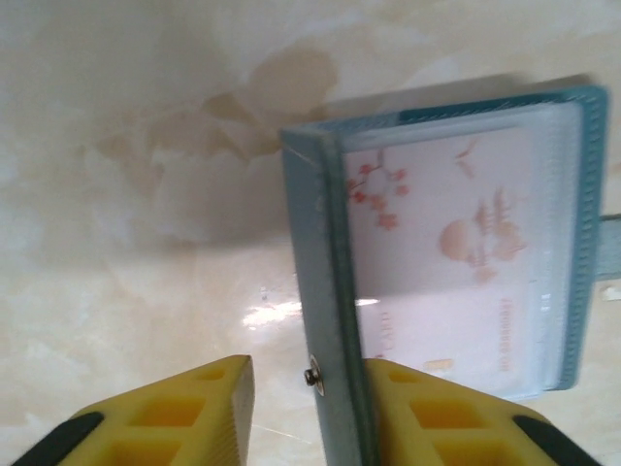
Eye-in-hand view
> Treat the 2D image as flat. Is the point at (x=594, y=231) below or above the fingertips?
Above
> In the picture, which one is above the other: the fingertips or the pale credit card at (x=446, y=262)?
The pale credit card at (x=446, y=262)
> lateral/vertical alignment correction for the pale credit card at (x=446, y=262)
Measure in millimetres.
41 millimeters right, 16 millimeters up
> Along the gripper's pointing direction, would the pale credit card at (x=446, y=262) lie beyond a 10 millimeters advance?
Yes
